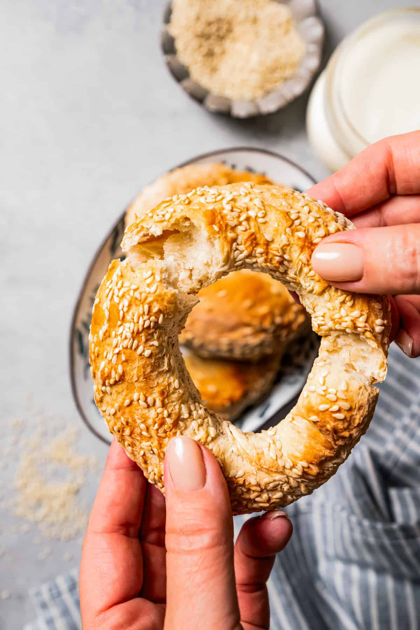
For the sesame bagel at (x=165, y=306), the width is 10.2cm.
